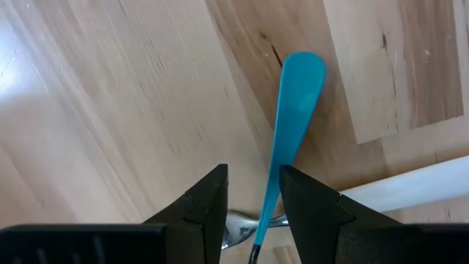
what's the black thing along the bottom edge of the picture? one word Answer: gripper
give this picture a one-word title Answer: utensils
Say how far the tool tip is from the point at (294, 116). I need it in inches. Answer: Around 1.2 inches
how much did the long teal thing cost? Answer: can't tell its price from a photo.
